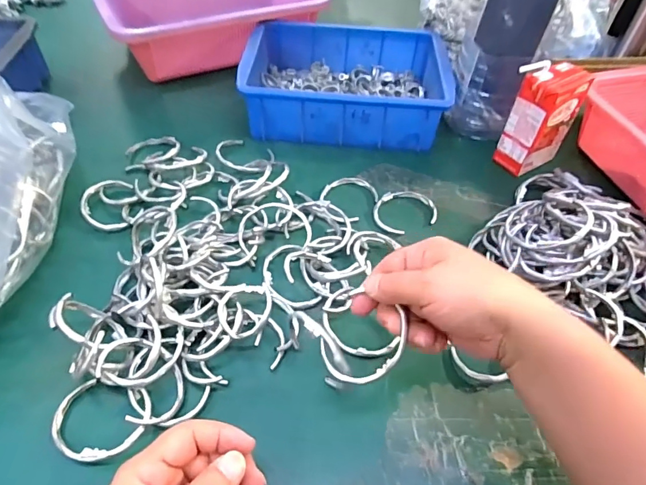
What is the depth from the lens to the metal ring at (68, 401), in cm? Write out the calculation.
Opposite edges: (65, 397), (121, 452)
Actual span across the line of sight ≈ 5.5 cm
Span in the image = √((121 - 65)² + (452 - 397)²) = 78 px
Focal length ≈ 430 px
Depth = focal length · actual span / span in the image = 430 · 5.5 / 78 = 30.3 cm
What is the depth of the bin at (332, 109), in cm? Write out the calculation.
Opposite edges: (235, 78), (455, 92)
Actual span across the line of sight ≈ 28.1 cm
Span in the image = √((455 - 235)² + (92 - 78)²) = 220 px
Depth = focal length · actual span / span in the image = 430 · 28.1 / 220 = 54.9 cm
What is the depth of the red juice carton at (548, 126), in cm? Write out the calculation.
Opposite edges: (568, 62), (512, 174)
Actual span across the line of sight ≈ 13.8 cm
Span in the image = √((568 - 512)² + (174 - 62)²) = 125 px
Depth = focal length · actual span / span in the image = 430 · 13.8 / 125 = 47.5 cm
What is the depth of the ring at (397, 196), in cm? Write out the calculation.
Opposite edges: (372, 213), (437, 213)
Actual span across the line of sight ≈ 6.9 cm
Span in the image = 437 - 372 = 65 px
Depth = focal length · actual span / span in the image = 430 · 6.9 / 65 = 45.6 cm
